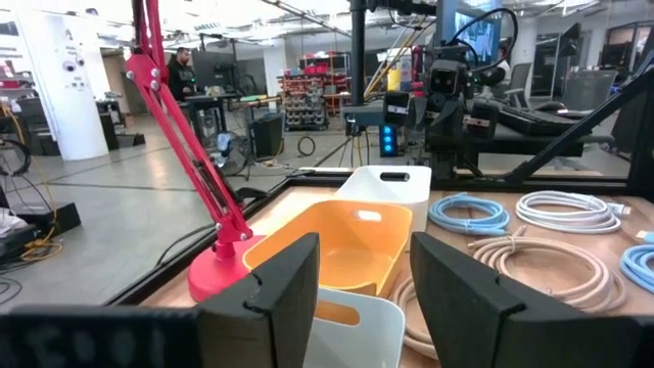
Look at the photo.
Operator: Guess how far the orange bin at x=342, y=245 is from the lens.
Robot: 44.1 cm
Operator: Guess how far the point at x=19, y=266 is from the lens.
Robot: 196.6 cm
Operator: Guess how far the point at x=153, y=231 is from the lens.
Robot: 218.9 cm
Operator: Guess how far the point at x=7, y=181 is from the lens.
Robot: 275.6 cm
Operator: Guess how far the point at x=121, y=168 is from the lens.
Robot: 337.3 cm
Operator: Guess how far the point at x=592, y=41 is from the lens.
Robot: 345.3 cm
